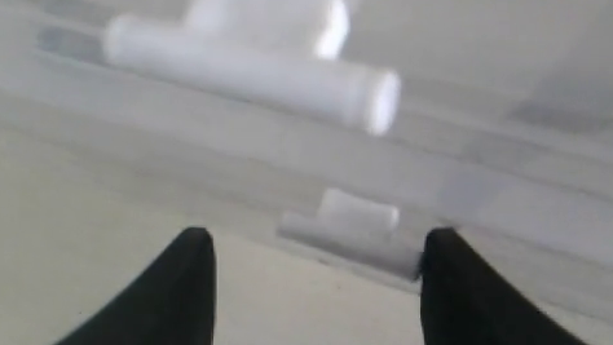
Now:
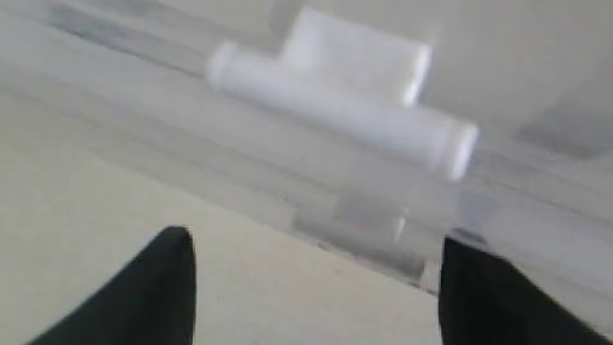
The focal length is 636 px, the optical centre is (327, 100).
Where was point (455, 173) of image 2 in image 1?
[378, 126]
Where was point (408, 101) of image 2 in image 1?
[322, 54]
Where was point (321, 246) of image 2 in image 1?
[320, 260]
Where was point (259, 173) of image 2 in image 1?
[252, 191]
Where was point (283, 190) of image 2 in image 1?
[278, 206]
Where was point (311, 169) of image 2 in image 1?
[305, 182]
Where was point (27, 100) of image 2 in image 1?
[19, 138]
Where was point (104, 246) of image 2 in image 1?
[98, 279]
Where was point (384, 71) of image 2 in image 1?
[293, 25]
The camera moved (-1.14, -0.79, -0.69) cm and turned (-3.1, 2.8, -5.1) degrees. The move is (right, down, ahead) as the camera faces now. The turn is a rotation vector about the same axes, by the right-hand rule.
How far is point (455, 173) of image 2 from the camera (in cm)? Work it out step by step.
Match in image 1: (378, 126)
Lens distortion: small
Without the rotation = (378, 126) rotated by (3.1, -2.8, 5.1) degrees = (346, 95)
Disparity in x = 346 - 455 = -109 px
Pixels from centre = 346 - 327 = 19 px
Depth = (focal length * move right - pixels from centre * move ahead) / disparity = (636 * (-1.14) - 19 * (-0.69)) / (-109) = (-725.04 - (-13.11)) / (-109) = -711.93 / (-109) = 6.5 cm
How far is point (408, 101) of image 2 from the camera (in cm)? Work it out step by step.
Match in image 1: (322, 54)
Lens distortion: small
Without the rotation = (322, 54) rotated by (3.1, -2.8, 5.1) degrees = (296, 18)
Disparity in x = 296 - 408 = -112 px
Pixels from centre = 296 - 327 = -31 px
Depth = (focal length * move right - pixels from centre * move ahead) / disparity = (636 * (-1.14) - (-31) * (-0.69)) / (-112) = (-725.04 - 21.39) / (-112) = -746.43 / (-112) = 6.7 cm
